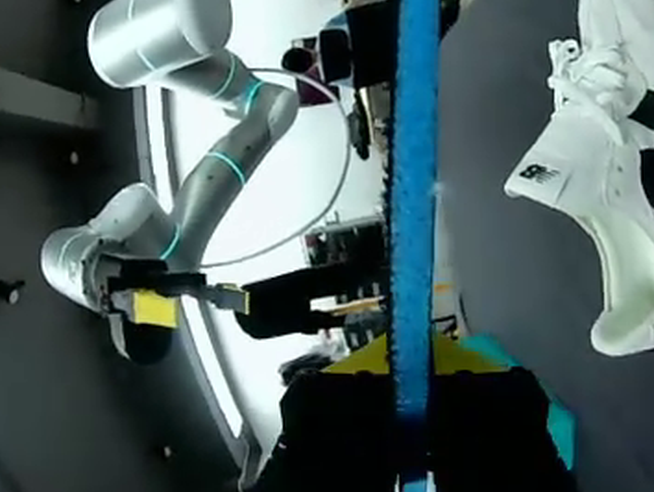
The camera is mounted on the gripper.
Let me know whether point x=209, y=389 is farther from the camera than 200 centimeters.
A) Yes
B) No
A)
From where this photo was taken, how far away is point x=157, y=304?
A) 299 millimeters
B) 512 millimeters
A)
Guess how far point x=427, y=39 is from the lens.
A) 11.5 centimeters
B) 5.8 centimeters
B)
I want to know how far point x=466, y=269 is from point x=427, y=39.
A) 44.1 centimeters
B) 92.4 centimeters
B)
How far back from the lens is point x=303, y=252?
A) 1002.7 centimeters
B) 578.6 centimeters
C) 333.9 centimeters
C)
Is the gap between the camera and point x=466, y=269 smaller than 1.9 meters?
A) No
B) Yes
B)
